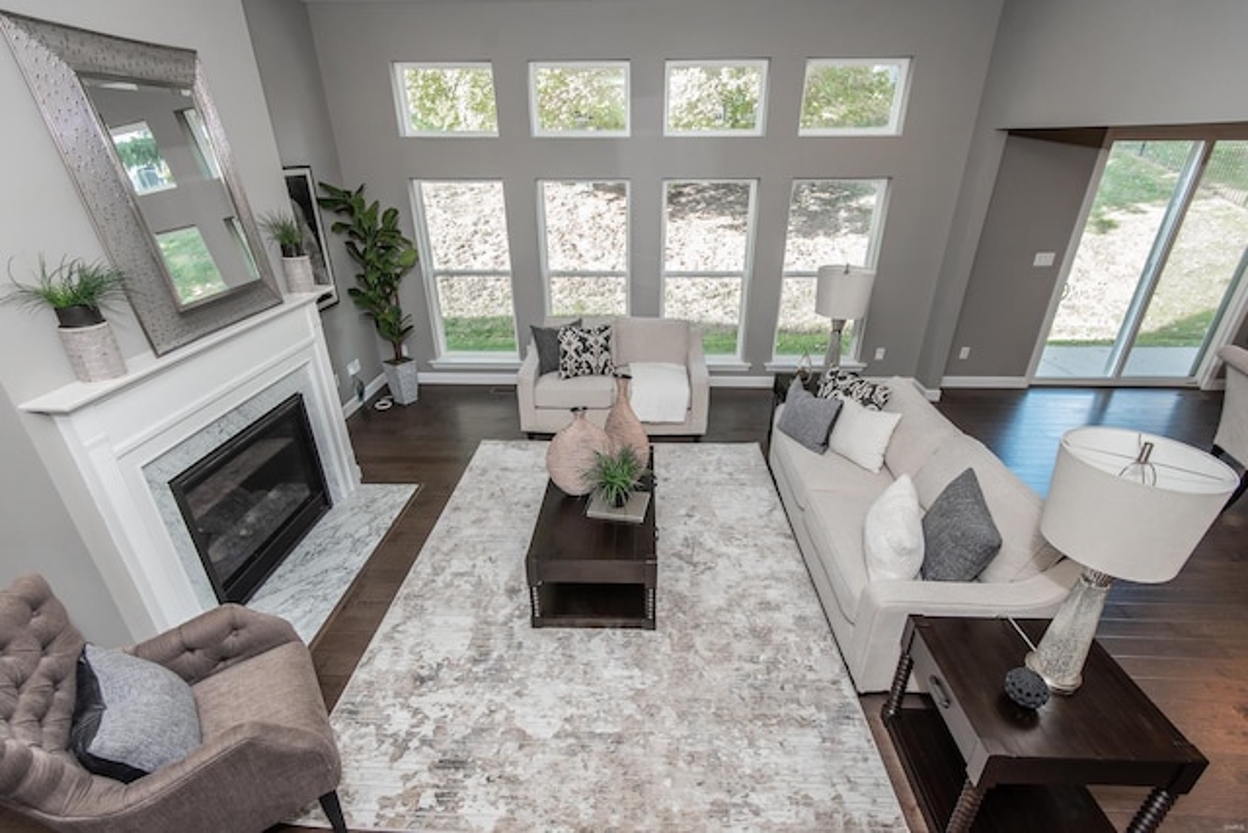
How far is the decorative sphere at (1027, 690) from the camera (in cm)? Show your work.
Opposite edges: (1003, 688), (1049, 688)
Actual span ≈ 13.8 cm
Span in pixels = 1049 - 1003 = 46 px
Focal length ≈ 560 px
Depth = focal length · actual span / span in pixels = 560 · 13.8 / 46 = 168.0 cm
